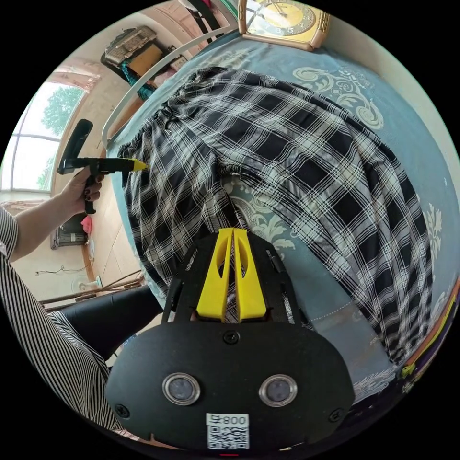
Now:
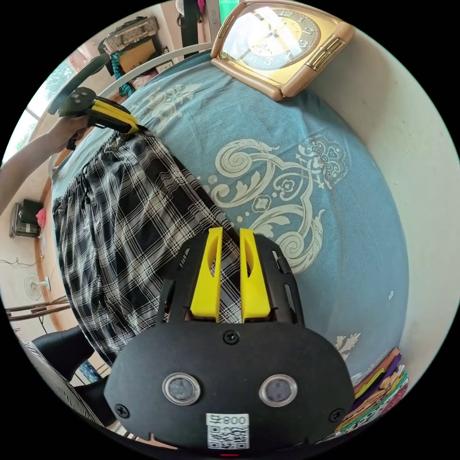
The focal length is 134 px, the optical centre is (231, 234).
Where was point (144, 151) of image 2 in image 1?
[234, 75]
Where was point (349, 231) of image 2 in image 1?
out of view
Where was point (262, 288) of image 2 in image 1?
moved
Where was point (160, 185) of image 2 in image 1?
[262, 84]
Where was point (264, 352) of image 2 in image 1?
on the gripper
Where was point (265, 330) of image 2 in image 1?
on the gripper
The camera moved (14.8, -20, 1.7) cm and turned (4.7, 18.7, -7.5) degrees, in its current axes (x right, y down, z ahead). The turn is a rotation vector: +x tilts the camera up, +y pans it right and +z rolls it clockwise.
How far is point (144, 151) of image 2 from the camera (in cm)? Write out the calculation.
Same point in image 1: (234, 75)
Lens distortion: too large to triangulate
Depth ≈ 18.3 cm
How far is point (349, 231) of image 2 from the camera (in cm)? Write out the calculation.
Same point in image 1: out of view, so can't triangulate
Depth ≈ 17.6 cm
